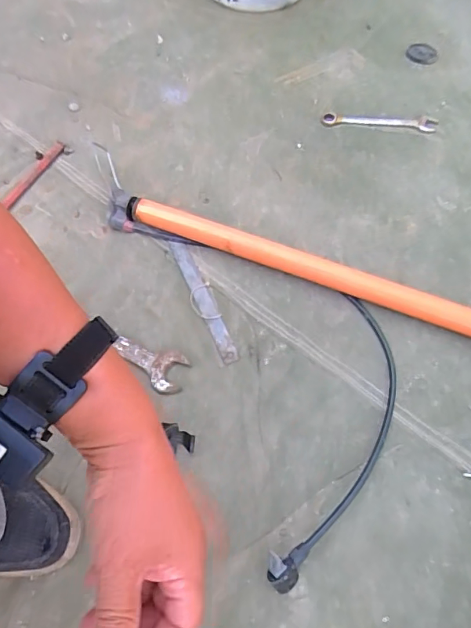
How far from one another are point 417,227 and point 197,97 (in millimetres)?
452

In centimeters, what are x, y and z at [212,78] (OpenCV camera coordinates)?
(-4.3, -42.9, 83.6)

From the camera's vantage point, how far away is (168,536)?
0.264 metres

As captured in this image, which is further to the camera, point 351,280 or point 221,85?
point 221,85

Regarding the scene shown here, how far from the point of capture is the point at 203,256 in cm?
67.8

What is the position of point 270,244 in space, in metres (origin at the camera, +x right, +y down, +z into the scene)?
(0.049, -0.096, 0.637)

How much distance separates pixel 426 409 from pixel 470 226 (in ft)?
0.944

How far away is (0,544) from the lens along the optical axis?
0.482 m

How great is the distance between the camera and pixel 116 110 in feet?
2.736

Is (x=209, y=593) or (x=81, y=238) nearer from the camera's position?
(x=209, y=593)

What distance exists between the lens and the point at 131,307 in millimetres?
657

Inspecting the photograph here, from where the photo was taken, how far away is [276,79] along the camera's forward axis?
82.4 centimetres

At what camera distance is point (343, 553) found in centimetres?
49.9

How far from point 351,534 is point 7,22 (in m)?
1.085

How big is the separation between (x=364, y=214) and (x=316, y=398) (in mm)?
296

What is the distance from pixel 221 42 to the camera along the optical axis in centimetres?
85.3

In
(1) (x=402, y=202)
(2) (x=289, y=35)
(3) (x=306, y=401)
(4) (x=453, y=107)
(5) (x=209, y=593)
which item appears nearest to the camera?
(5) (x=209, y=593)

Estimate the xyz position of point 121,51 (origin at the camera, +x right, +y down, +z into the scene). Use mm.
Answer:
(-217, -500, 876)

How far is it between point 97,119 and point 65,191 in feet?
0.519

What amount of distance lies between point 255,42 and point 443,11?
34.8cm

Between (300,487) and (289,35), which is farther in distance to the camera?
(289,35)

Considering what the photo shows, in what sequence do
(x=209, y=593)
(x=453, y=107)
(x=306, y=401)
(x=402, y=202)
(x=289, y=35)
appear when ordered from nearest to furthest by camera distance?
(x=209, y=593)
(x=306, y=401)
(x=402, y=202)
(x=453, y=107)
(x=289, y=35)

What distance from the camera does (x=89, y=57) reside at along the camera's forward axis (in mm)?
905
